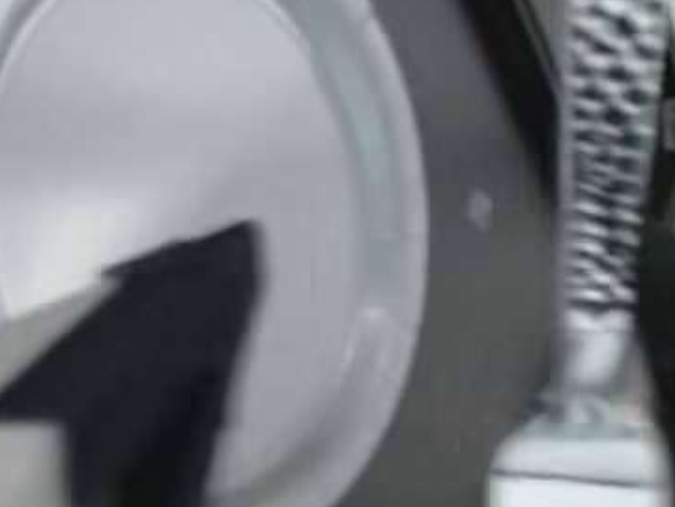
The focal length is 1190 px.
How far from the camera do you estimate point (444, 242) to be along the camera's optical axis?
0.597m

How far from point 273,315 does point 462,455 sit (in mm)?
165

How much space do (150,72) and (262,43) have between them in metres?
0.066

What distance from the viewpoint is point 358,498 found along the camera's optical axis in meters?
0.530

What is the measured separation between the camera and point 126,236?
0.426m

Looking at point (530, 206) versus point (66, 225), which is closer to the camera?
point (66, 225)

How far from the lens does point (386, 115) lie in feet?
1.776

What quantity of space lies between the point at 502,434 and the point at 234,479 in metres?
0.215

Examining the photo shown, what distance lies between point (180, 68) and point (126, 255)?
7.6cm

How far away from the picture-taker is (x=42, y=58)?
0.400m

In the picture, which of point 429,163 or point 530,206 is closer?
point 429,163

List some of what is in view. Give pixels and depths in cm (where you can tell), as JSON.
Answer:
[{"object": "plate", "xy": [171, 208], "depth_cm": 44.4}, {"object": "fork", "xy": [608, 169]}]

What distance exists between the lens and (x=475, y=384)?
0.616 meters

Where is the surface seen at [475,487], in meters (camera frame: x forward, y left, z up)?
(0.611, -0.071, -0.121)

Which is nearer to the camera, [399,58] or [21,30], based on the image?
[21,30]

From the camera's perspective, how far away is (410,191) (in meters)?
0.552

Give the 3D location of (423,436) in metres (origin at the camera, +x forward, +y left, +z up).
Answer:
(0.575, -0.042, -0.089)

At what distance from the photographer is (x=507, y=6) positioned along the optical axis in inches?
25.30
